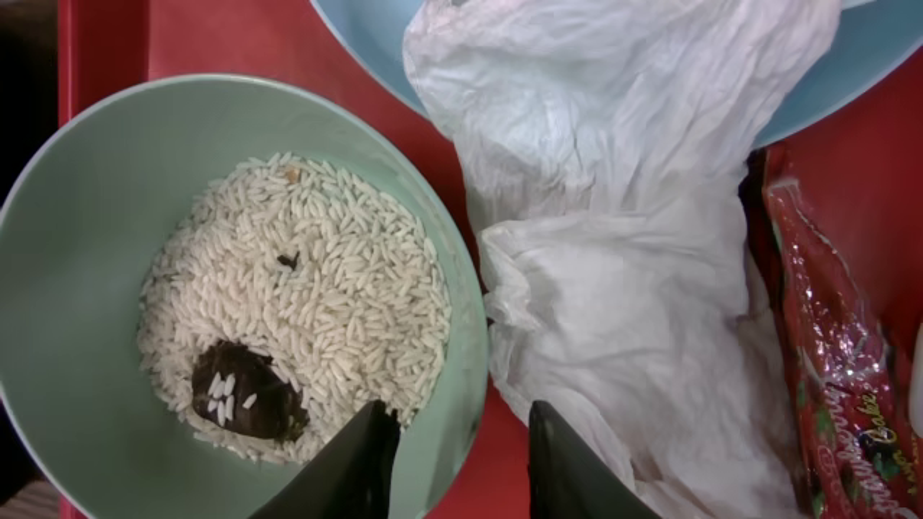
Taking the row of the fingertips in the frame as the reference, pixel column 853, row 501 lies below it.
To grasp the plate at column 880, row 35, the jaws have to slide right.
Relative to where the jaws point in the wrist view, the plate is 7.2 centimetres up.
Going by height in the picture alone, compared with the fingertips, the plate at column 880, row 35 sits higher.
